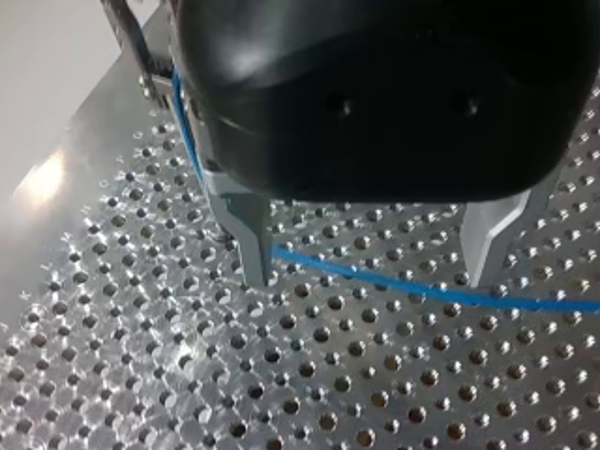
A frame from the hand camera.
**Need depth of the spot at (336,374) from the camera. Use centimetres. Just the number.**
29.5

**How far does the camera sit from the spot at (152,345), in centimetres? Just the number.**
31.1

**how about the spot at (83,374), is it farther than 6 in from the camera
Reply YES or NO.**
YES

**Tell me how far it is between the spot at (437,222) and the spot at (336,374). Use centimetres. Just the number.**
10.7

